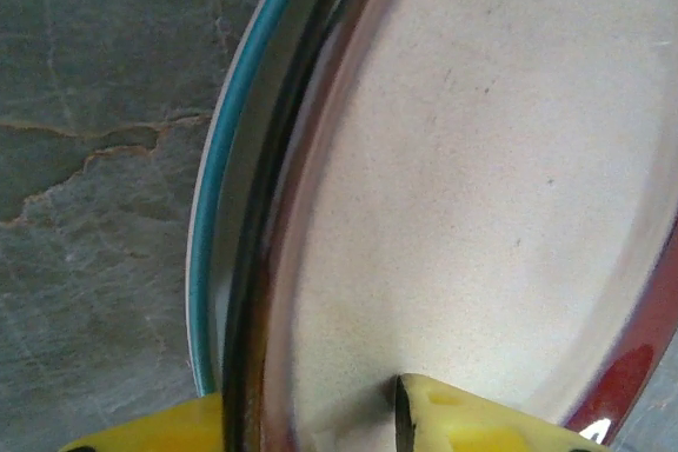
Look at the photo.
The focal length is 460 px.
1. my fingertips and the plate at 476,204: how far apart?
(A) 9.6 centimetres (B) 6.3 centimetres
(B) 6.3 centimetres
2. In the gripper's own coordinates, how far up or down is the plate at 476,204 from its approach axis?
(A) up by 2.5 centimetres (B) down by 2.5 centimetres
(A) up by 2.5 centimetres
